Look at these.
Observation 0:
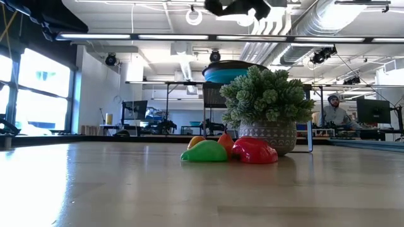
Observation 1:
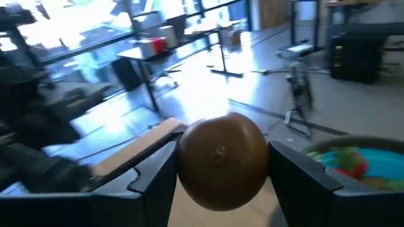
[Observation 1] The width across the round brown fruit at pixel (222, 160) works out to 4 cm.
